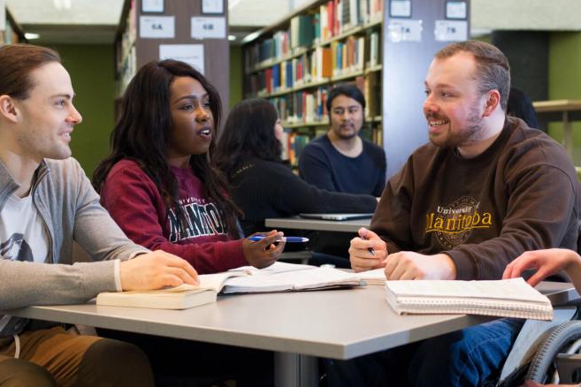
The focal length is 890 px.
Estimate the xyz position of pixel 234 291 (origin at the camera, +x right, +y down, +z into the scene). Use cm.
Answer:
(-12, 20, 186)

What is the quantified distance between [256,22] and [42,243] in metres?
9.84

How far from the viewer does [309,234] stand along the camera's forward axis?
4.46 metres

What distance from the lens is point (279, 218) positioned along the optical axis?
4149 mm

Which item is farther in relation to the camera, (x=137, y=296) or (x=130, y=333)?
(x=130, y=333)

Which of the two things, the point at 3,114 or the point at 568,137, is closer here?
the point at 3,114

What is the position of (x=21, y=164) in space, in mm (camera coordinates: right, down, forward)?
(-639, -68, 2134)

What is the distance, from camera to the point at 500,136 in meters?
2.40

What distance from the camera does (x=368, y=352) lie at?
1327mm

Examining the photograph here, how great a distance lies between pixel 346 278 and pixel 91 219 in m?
0.72

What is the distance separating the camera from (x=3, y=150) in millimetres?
2120

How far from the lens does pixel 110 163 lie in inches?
107

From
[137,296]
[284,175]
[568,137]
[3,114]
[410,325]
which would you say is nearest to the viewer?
[410,325]

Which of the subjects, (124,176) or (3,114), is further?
(124,176)

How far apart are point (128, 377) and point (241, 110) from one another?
8.63 feet

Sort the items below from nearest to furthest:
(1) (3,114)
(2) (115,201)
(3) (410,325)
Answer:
1. (3) (410,325)
2. (1) (3,114)
3. (2) (115,201)

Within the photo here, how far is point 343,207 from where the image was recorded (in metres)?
4.28

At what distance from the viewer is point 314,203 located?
4.20 metres

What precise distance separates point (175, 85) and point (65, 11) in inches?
368

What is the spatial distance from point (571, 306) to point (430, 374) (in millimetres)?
429

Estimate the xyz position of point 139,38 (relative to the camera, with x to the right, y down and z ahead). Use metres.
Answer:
(-1.07, -1.10, 6.34)

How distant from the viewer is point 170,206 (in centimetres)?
263

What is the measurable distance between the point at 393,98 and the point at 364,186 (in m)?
0.76
